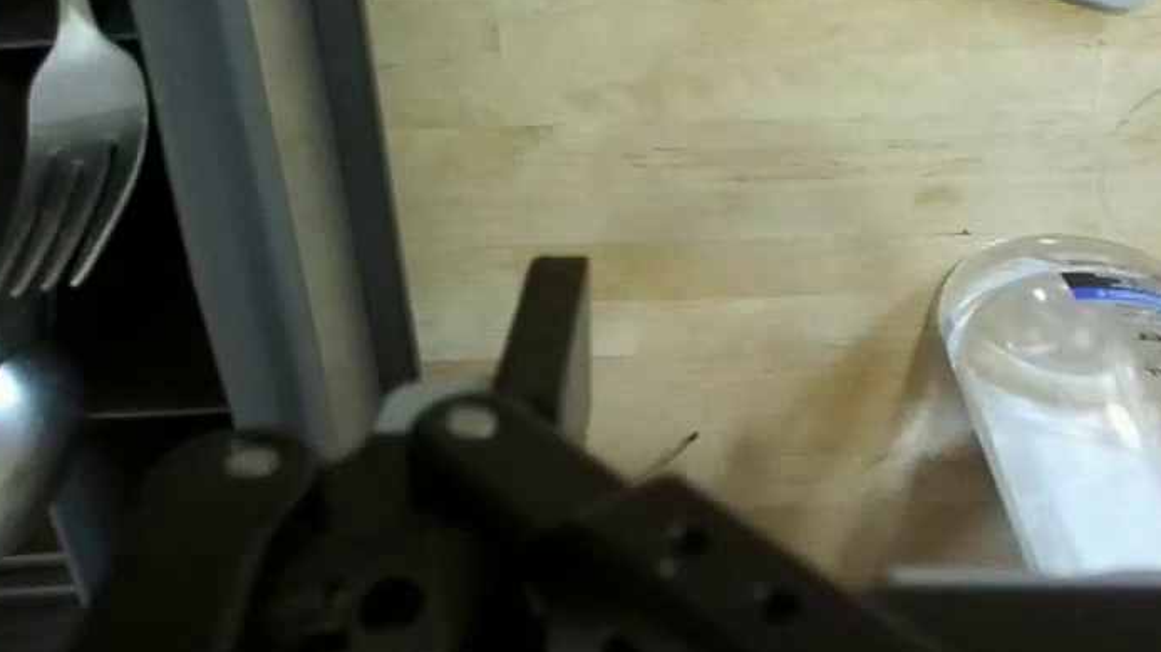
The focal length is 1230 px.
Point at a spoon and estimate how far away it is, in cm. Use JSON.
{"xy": [7, 456], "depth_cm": 28.3}
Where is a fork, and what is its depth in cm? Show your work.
Position in the image: (89, 113)
Edge pixels: (29, 96), (147, 120)
Size in the image = √((147 − 29)² + (120 − 96)²) = 120 px
Actual size ≈ 2.6 cm
Distance from the camera = focal length × actual size ÷ size in the image = 1230 × 2.6 ÷ 120 = 26.6 cm
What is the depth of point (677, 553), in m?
0.090
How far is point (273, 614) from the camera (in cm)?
9.6
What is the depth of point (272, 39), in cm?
32.9
